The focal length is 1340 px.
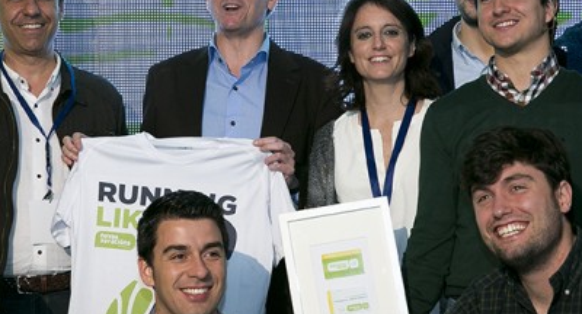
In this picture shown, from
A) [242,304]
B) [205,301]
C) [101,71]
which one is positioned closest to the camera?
[205,301]

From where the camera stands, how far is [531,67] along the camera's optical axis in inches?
188

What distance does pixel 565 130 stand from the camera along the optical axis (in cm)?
460

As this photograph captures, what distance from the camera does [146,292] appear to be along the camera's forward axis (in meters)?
5.32

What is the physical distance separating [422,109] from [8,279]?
1.81 meters

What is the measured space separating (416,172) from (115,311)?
1.30 m

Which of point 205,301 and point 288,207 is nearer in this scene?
point 205,301

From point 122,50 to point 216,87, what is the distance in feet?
4.53

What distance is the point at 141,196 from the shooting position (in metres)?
5.34

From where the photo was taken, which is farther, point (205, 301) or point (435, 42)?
point (435, 42)

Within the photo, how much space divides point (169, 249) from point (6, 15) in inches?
69.9

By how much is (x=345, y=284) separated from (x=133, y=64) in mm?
2589

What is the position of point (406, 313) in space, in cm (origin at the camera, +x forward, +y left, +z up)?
(471, -40, -55)

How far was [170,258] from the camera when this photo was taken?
14.2 feet

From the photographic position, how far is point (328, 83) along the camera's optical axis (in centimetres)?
544

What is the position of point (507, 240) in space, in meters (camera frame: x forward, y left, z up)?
(4.11, -0.65, -0.25)

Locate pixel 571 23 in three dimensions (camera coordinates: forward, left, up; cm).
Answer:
(705, -145, 69)

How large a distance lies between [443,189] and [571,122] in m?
0.49

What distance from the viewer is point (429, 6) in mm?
7055

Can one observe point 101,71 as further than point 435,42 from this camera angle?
Yes

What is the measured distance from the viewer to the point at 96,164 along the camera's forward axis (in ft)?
17.5

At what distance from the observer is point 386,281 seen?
4.78 m

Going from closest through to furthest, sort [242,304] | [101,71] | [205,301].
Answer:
[205,301] → [242,304] → [101,71]
